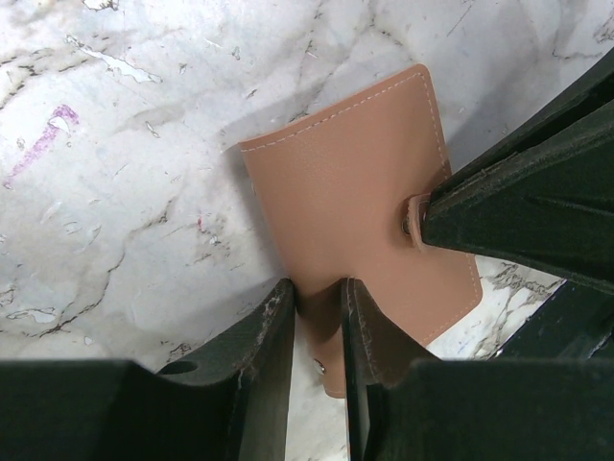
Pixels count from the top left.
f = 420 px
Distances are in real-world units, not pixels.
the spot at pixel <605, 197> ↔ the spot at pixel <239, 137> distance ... 11.0 cm
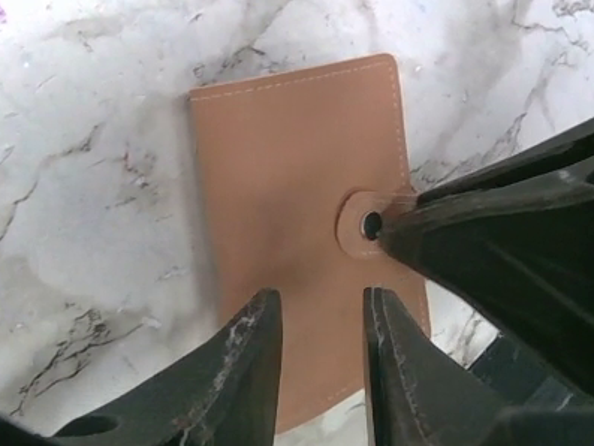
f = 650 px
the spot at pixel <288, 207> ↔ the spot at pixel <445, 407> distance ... 11.8 cm
